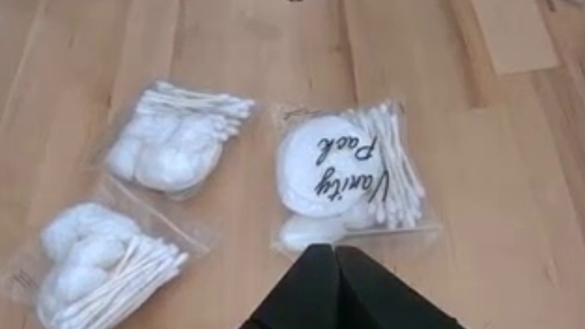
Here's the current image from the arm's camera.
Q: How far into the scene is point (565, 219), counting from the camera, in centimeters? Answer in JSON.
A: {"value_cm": 33.5}
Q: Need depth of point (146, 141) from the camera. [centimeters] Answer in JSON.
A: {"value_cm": 40.3}
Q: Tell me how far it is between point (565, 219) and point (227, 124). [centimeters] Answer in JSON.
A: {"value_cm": 21.4}
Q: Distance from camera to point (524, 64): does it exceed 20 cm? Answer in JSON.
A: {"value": true}
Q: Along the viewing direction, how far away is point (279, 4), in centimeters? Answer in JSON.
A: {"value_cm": 48.6}
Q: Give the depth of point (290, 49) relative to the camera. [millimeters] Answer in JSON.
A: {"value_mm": 453}
